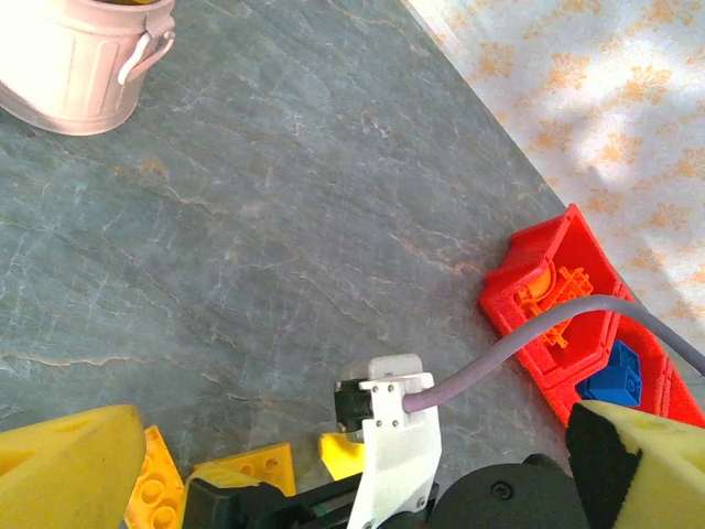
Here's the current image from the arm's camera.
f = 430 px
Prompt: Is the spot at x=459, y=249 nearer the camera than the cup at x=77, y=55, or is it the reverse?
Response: the cup at x=77, y=55

